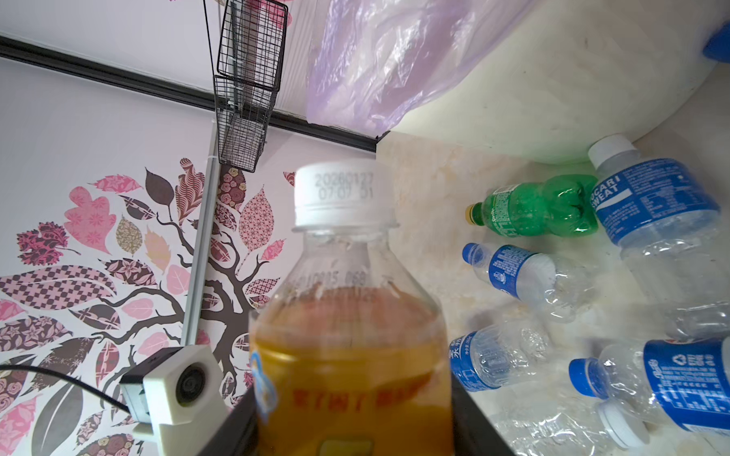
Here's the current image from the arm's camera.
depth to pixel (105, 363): 0.569 m
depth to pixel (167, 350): 0.176 m
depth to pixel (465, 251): 0.411 m
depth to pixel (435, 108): 0.205 m
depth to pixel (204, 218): 0.651 m
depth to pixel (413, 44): 0.139 m
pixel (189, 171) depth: 0.669 m
